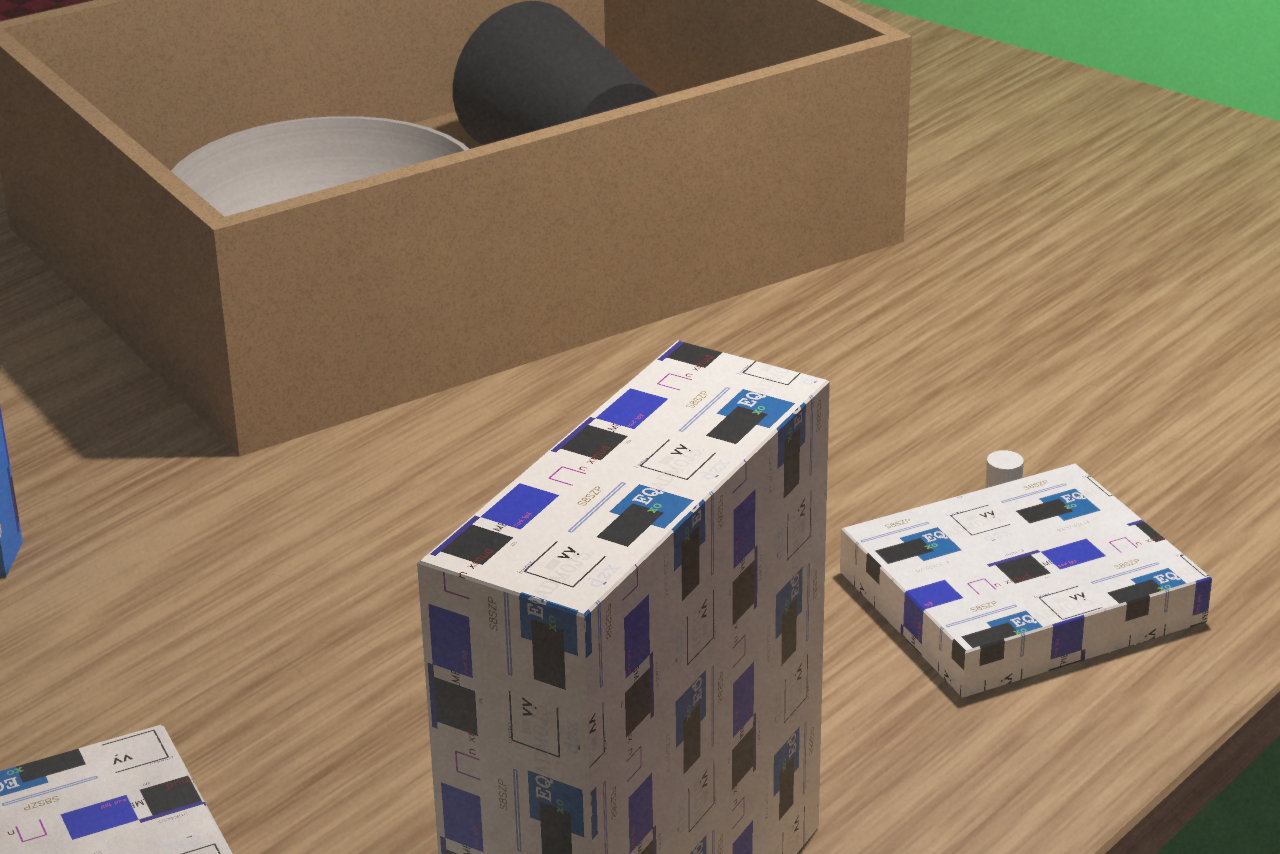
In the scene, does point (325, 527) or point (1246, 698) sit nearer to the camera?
point (1246, 698)

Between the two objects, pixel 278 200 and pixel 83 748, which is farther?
pixel 278 200

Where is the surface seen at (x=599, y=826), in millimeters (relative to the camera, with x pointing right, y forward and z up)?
(-13, 803, -125)

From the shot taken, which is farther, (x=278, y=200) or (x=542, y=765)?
(x=278, y=200)

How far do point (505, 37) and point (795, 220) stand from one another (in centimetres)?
21.2

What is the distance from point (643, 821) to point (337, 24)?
76.8 centimetres

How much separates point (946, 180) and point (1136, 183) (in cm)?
10.8

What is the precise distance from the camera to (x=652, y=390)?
34.29 inches

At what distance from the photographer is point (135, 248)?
125.9 cm

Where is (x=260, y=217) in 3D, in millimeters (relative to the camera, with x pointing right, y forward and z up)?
(-173, 1168, 96)

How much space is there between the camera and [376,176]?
120.4 cm

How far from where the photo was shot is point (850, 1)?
5.614 feet

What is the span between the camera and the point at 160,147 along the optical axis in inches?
57.32

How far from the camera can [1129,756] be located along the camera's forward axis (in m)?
1.011

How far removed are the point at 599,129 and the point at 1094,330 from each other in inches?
10.90

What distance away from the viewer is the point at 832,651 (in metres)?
1.075

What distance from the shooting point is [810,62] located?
131.4 cm

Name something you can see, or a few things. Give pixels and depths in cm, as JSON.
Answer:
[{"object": "cup", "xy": [536, 74], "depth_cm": 141.6}]
